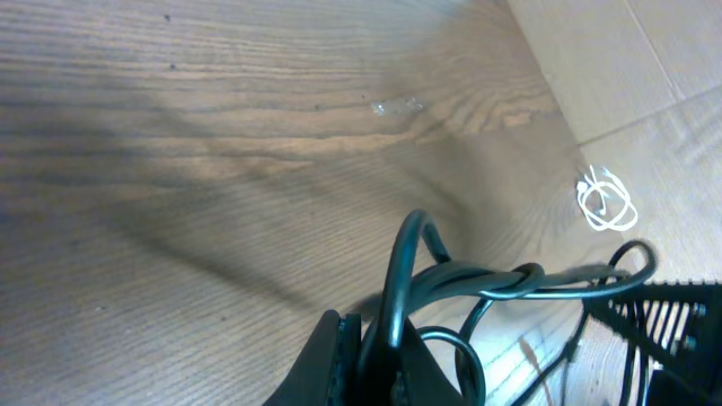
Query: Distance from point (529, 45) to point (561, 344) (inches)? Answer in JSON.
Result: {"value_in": 23.4}
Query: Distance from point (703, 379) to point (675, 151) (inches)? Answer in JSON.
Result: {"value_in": 22.7}
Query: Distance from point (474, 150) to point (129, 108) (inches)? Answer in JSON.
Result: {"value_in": 14.8}
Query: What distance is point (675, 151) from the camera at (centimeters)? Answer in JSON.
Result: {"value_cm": 62.1}
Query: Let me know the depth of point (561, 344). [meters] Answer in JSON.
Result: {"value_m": 0.444}
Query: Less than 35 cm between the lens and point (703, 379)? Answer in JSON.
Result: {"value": true}
